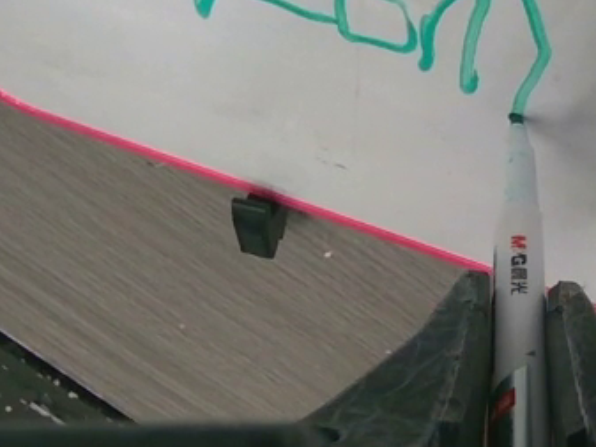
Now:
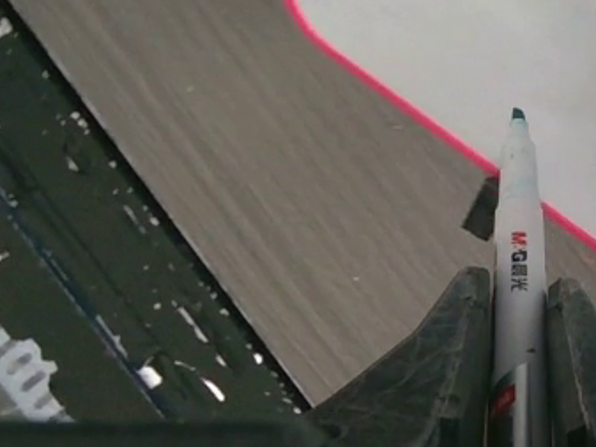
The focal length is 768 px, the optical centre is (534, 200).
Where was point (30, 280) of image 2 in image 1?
out of view
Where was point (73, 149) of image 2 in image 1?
out of view
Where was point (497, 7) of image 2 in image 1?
[121, 32]
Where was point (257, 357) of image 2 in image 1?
hidden
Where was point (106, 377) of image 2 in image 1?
out of view
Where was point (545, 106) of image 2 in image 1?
[235, 115]
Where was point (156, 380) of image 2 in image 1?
out of view
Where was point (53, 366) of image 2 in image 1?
out of view
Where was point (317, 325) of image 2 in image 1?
[165, 382]
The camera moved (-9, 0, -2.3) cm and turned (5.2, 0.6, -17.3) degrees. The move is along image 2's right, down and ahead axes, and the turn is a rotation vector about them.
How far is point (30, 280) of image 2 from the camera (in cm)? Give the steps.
In image 1: out of view, so can't triangulate
Estimated depth ≈ 37.3 cm
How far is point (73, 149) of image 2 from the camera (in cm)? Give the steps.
In image 1: out of view, so can't triangulate
Estimated depth ≈ 36.2 cm
